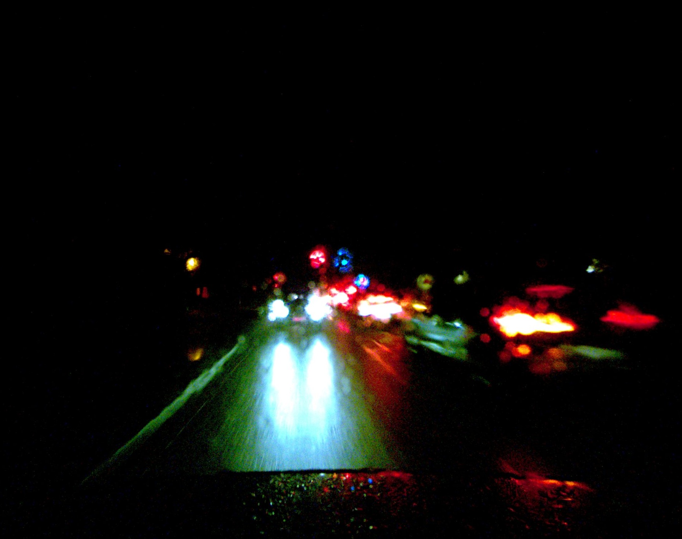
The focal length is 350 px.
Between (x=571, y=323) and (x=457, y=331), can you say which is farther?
(x=457, y=331)

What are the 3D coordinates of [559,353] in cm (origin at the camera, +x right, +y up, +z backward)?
(259, -100, -444)

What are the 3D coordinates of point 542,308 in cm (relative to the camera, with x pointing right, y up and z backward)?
(251, -50, -470)

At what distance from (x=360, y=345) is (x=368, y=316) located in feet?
10.9

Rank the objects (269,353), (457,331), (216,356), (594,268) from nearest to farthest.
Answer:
1. (457,331)
2. (216,356)
3. (269,353)
4. (594,268)

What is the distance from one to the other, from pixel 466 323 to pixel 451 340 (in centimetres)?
50

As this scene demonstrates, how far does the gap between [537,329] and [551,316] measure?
0.77ft

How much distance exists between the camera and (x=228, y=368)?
24.8 ft

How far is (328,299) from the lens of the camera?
3129 cm

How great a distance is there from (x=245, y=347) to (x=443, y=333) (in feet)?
19.9

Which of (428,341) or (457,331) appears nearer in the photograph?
(457,331)

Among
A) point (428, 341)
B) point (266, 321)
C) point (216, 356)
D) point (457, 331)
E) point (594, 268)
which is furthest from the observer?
point (594, 268)

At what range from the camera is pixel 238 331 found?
548 inches

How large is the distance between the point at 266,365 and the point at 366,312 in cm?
657

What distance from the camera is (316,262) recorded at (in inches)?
1954

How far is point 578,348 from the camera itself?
4.48 meters

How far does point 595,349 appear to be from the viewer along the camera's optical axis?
4.47 m

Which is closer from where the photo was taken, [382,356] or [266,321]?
[382,356]

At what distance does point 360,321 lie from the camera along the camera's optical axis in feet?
44.8

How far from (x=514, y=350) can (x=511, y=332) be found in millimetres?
225

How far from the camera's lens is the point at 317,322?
1460 cm

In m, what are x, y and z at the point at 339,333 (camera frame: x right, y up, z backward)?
(-0.06, -2.43, -13.22)

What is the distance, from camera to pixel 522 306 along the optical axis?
5.17 meters
